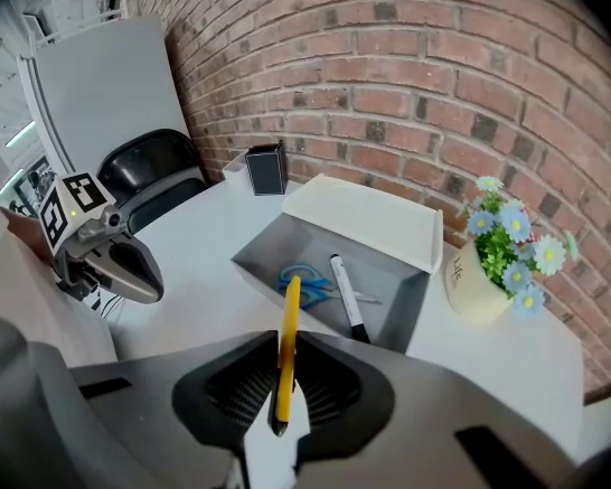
Figure out whether the spot at (141, 226) or the spot at (242, 262) is nearer the camera. Reply in plain English.
Answer: Measured from the camera, the closer of the spot at (242, 262) and the spot at (141, 226) is the spot at (242, 262).
Is the marker near (347, 295) at a shallower depth than the spot at (282, 227)? Write 1 for yes and 0 for no.
Answer: 1
distance camera the spot at (348, 275)
Reply in plain English.
Answer: The spot at (348, 275) is at a depth of 25.9 cm.
How much distance separates the camera from the spot at (276, 259)? Reply in plain English.
Answer: The distance between the lens and the spot at (276, 259) is 28.3 cm.
